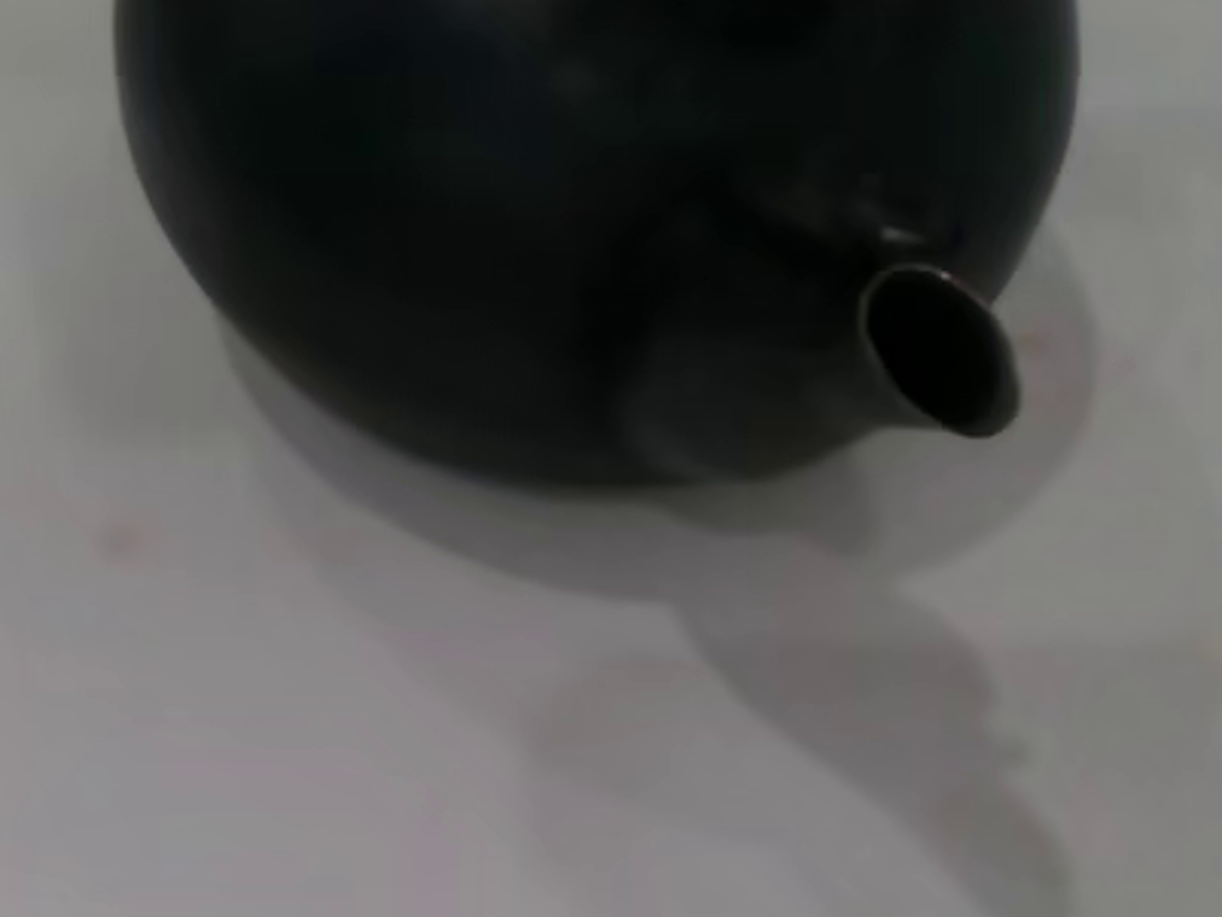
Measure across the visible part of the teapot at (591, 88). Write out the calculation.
Real span ≈ 12.9 cm
Endpoints: (120, 88), (1077, 88)
Apparent span = 1077 − 120 = 957 px
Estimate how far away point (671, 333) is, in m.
0.207
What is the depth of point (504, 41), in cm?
21.2
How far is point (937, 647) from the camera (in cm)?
25.9
